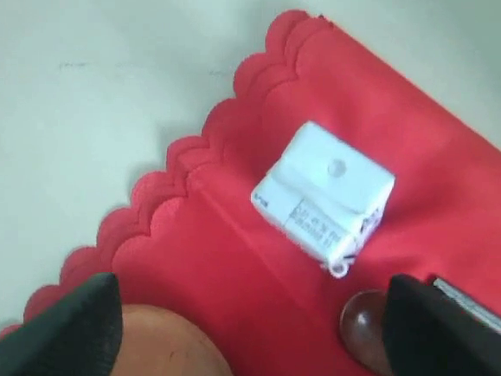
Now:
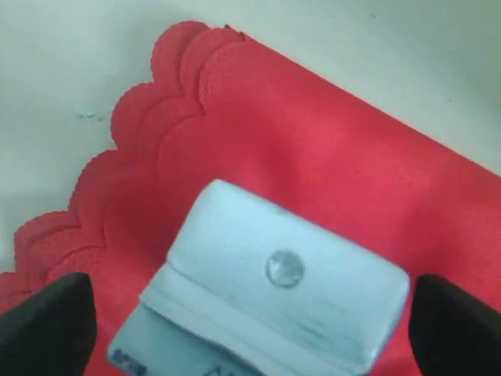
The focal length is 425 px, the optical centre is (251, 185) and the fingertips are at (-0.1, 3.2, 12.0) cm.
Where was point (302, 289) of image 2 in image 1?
[343, 178]
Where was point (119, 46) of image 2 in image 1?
[243, 23]
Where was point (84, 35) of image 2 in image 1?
[218, 13]
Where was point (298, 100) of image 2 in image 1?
[365, 76]
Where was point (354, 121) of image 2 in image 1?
[400, 94]
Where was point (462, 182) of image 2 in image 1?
[468, 146]
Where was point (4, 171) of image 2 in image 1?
[159, 105]
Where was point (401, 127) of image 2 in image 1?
[432, 102]
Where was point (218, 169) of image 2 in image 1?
[303, 118]
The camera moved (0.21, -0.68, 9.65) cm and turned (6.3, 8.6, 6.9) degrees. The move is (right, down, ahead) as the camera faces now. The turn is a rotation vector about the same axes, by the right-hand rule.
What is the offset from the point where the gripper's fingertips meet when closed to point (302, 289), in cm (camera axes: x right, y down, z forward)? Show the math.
Same point in image 1: (343, 178)
Lens distortion: small
Without the rotation = (343, 178) rotated by (-6.3, -8.6, -6.9) degrees = (279, 217)
Disparity in y = 217 - 289 = -72 px
Pixels from centre = 217 - 185 = 32 px
Depth = (focal length * move down - pixels from centre * move ahead) / disparity = (425 * (-0.68) - 32 * 9.65) / (-72) = (-289 - 308.8) / (-72) = -597.8 / (-72) = 8.3 cm
Right of the camera = (x - centre x) * depth / focal length = (302 - 251) * 8.3 / 425 = 1.0 cm
Down from the camera = (y - centre y) * depth / focal length = (289 - 185) * 8.3 / 425 = 2.0 cm
Offset = (right, down, depth) - fingertips = (1.0, 2.0, 8.3) - (-0.1, 3.2, 12.0) = (1.1, -1.2, -3.7) cm
Would the fingertips close on that exact spot? no
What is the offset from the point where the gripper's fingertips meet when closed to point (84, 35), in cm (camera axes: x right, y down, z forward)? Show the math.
Same point in image 1: (218, 13)
Lens distortion: small
Without the rotation = (218, 13) rotated by (-6.3, -8.6, -6.9) degrees = (137, 70)
Disparity in x = 137 - 84 = 53 px
Pixels from centre = 137 - 251 = -114 px
Depth = (focal length * move right - pixels from centre * move ahead) / disparity = (425 * 0.21 - (-114) * 9.65) / 53 = (89.25 - (-1100.1)) / 53 = 1189.35 / 53 = 22.4 cm
Right of the camera = (x - centre x) * depth / focal length = (84 - 251) * 22.4 / 425 = -8.8 cm
Down from the camera = (y - centre y) * depth / focal length = (35 - 185) * 22.4 / 425 = -7.9 cm
Offset = (right, down, depth) - fingertips = (-8.8, -7.9, 22.4) - (-0.1, 3.2, 12.0) = (-8.7, -11.1, 10.4) cm
Would the fingertips close on that exact spot? no
